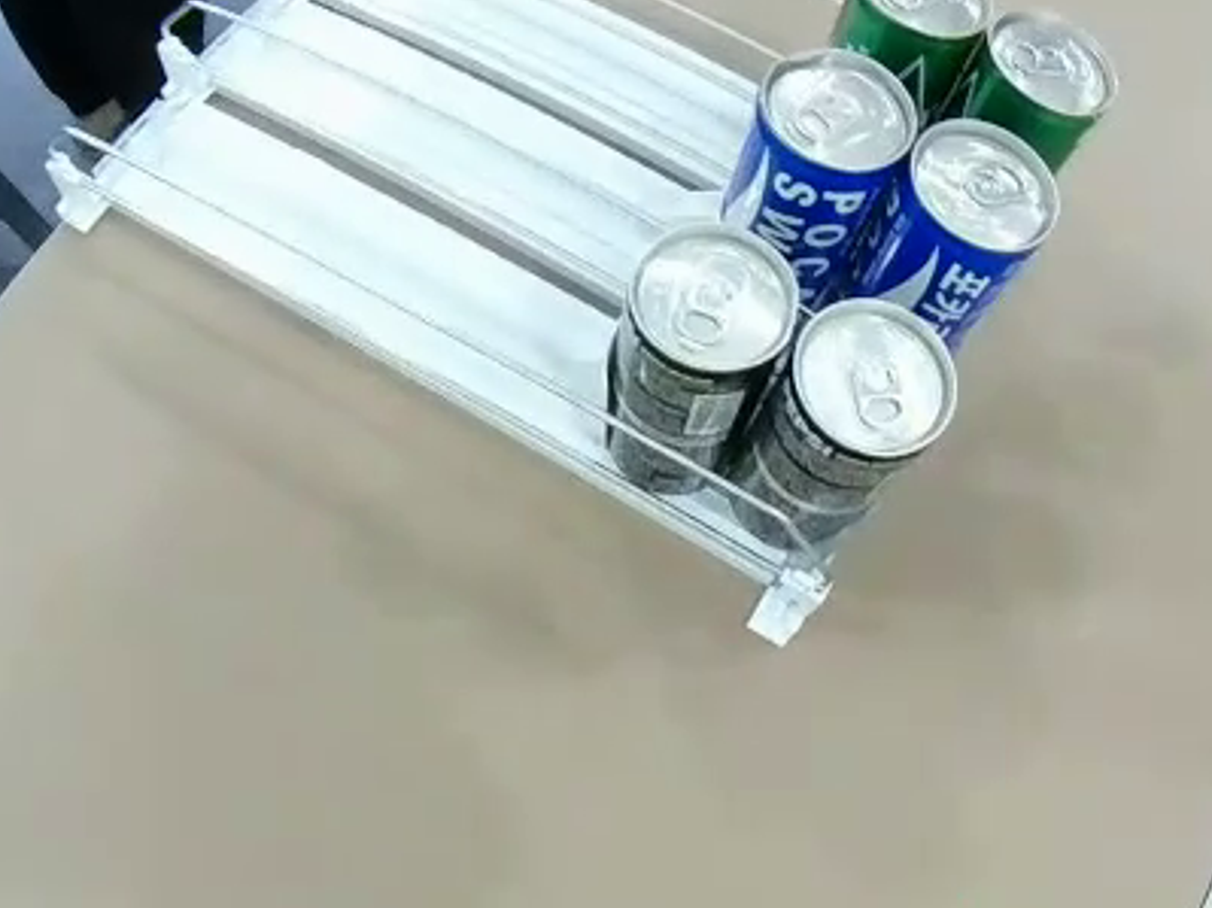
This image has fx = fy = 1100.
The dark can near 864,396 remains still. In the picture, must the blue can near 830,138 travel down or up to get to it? down
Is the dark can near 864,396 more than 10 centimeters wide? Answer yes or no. no
